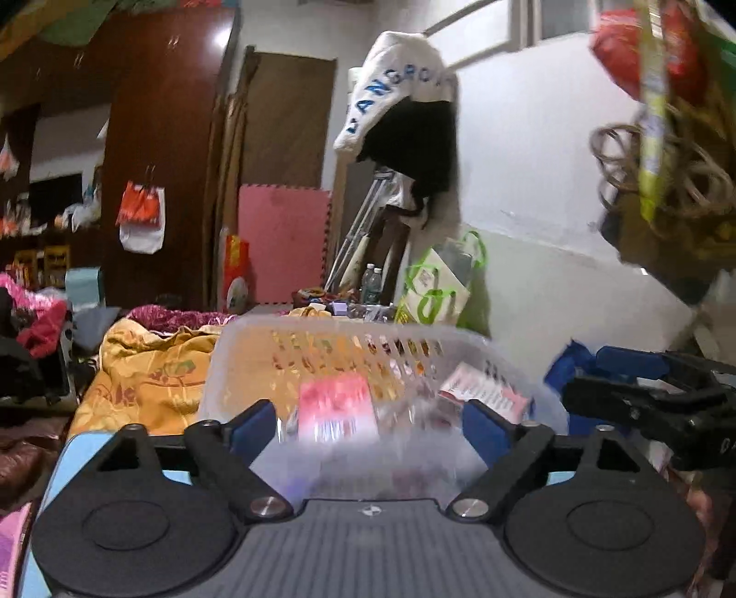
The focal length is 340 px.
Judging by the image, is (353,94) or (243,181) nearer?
(353,94)

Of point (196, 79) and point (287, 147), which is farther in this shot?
point (287, 147)

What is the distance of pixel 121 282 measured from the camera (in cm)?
188.7

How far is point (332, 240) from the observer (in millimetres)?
2717

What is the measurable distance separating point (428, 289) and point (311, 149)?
203.7cm

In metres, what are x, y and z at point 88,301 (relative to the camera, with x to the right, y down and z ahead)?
(-1.881, -0.169, 1.721)

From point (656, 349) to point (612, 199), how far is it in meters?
0.333

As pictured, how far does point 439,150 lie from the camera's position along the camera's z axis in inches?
46.79

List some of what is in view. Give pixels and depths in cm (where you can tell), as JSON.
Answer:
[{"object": "clear plastic basket", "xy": [368, 364]}, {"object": "orange blanket", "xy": [152, 373], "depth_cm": 80.9}, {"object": "pink box", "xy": [336, 407]}]

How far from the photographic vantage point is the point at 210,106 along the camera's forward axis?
1687 millimetres

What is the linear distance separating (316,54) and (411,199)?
2.043 meters

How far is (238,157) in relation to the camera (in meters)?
2.204

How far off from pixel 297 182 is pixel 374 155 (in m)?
1.669

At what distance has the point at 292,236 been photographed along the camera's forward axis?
8.566 feet

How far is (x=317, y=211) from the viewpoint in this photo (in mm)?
2617

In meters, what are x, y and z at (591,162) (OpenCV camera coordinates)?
(0.557, -0.414, 0.654)

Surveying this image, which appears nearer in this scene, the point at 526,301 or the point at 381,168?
the point at 526,301

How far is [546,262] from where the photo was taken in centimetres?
84.2
